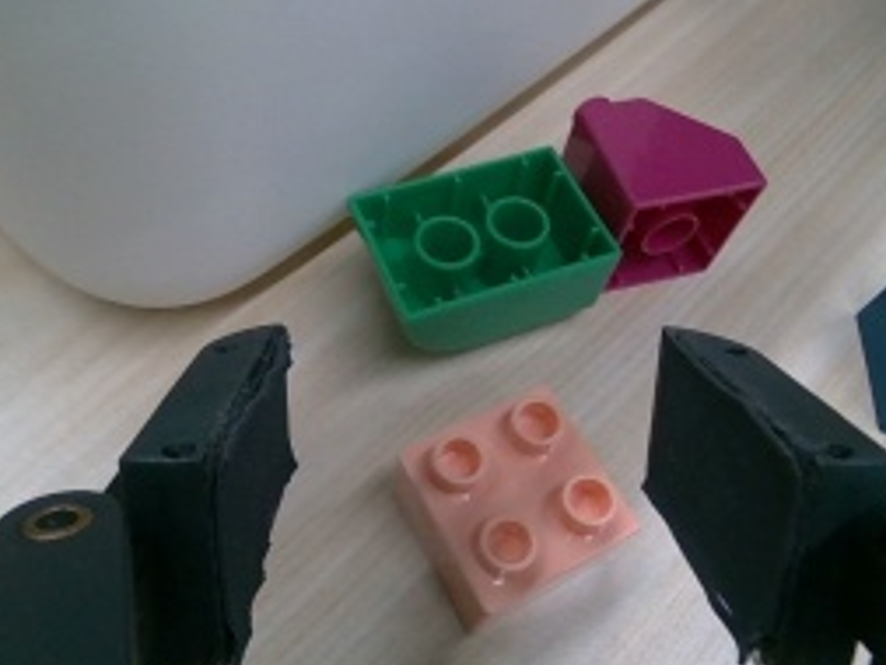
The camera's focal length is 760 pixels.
Taking depth into account, what's the distance between the green plastic brick at x=485, y=250 and the small square pale-peach plastic brick at x=516, y=505 (mm)? 55 mm.
The magenta sloped plastic brick at x=667, y=190 — how wide is it in reality (mm)? 33 mm.
Work out whether the green plastic brick at x=485, y=250 or the small square pale-peach plastic brick at x=516, y=505 is the more distant one. The green plastic brick.
